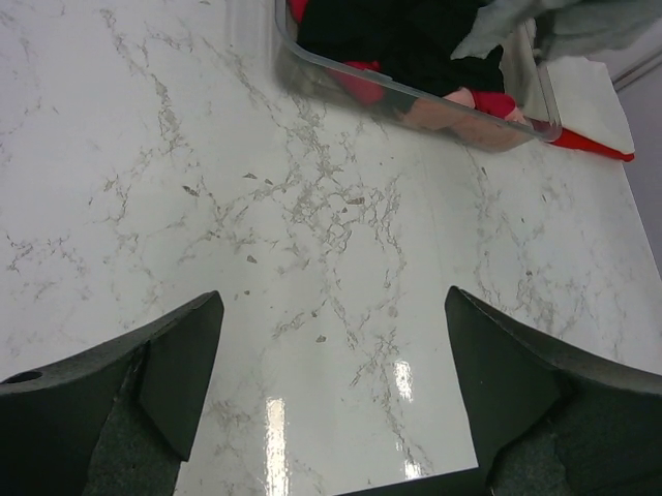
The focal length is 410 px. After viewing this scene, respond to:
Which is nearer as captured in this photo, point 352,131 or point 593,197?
point 352,131

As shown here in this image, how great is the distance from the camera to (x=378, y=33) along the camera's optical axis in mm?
479

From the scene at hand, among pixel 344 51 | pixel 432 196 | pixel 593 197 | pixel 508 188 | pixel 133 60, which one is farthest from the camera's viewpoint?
pixel 593 197

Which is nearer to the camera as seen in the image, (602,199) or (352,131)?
(352,131)

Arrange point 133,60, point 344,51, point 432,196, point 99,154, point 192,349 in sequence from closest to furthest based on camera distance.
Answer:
point 192,349
point 99,154
point 133,60
point 344,51
point 432,196

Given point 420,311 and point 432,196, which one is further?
point 432,196

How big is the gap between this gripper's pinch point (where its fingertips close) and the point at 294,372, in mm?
253

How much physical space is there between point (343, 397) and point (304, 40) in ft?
1.316

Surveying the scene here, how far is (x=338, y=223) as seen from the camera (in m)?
0.455

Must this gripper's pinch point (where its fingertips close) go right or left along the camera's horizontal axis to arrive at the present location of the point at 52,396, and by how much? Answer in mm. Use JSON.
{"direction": "left", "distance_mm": 42}

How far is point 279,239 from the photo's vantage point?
0.417 m

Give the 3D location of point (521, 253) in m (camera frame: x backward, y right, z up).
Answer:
(-0.578, 0.266, -0.005)

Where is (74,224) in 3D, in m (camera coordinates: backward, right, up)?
(-0.337, -0.220, 0.021)

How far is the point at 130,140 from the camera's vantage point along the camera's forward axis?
0.381 m

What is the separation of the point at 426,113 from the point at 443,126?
5.1cm

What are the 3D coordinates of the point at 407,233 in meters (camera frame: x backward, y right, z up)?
(-0.495, 0.086, 0.021)

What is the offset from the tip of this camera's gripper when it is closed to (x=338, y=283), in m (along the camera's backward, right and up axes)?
(-0.282, 0.004, -0.017)

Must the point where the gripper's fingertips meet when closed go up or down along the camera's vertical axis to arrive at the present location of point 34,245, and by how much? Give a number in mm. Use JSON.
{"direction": "up", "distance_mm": 22}

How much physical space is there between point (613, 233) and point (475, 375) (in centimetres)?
74.1

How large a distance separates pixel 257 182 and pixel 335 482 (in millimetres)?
301

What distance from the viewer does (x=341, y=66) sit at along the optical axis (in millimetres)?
433

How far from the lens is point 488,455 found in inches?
4.30

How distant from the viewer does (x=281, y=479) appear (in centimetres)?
34.6

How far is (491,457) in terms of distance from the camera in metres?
0.107

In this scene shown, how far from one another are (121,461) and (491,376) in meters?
0.089

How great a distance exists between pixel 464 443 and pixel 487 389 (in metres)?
0.384

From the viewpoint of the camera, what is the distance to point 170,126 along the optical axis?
0.404 m
